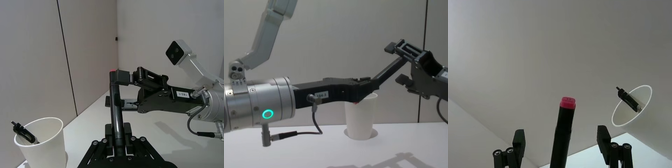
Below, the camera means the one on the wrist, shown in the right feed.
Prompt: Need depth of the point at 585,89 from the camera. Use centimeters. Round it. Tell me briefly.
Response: The point at 585,89 sits 45cm from the camera.

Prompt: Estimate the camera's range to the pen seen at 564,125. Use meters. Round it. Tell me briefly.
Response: In this image, the depth of the pen seen at 564,125 is roughly 0.16m.

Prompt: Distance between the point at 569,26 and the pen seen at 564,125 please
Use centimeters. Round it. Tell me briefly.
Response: The point at 569,26 and the pen seen at 564,125 are 25cm apart.

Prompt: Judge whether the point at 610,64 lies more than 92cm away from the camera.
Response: No.

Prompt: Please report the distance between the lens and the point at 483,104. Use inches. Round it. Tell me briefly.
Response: From where the picture was taken, the point at 483,104 is about 30in away.

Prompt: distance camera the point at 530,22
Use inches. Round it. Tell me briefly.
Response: The estimated depth of the point at 530,22 from the camera is 15in.

